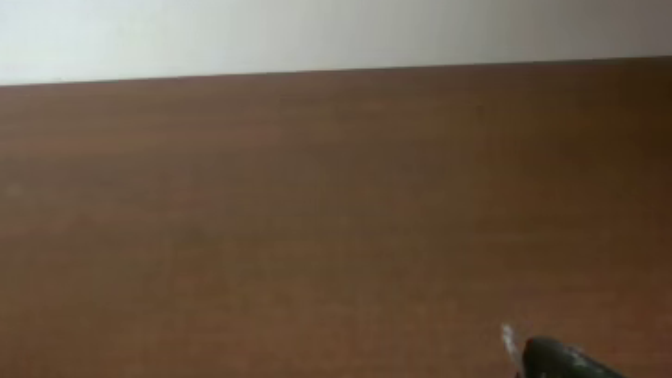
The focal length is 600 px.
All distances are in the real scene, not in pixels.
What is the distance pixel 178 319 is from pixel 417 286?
139mm

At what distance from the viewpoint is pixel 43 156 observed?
46.0 centimetres

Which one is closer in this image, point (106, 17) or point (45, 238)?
point (45, 238)

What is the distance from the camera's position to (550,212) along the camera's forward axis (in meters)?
0.441

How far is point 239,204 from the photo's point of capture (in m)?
0.424

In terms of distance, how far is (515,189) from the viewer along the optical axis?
463 mm

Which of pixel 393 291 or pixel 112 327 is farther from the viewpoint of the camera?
pixel 393 291

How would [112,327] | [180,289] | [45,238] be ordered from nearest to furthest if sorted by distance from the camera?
[112,327] → [180,289] → [45,238]

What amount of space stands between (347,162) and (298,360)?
201 millimetres

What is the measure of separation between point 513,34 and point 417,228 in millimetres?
327

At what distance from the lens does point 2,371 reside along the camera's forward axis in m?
0.289

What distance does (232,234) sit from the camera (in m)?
0.395

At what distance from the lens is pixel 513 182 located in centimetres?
47.0

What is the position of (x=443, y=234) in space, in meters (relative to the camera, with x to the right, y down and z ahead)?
(0.067, 0.029, 0.412)

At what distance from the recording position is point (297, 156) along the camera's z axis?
483mm

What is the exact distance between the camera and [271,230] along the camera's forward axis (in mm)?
402

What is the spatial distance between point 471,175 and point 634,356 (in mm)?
175

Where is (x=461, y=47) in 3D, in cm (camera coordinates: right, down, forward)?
(12.8, -14.9, 64.7)

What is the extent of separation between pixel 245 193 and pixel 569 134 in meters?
0.284

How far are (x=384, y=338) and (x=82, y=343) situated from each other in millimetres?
160

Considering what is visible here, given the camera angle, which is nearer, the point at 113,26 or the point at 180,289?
the point at 180,289

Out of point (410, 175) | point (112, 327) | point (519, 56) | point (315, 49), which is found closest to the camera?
point (112, 327)

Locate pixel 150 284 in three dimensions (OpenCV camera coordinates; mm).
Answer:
(-110, 57, 350)
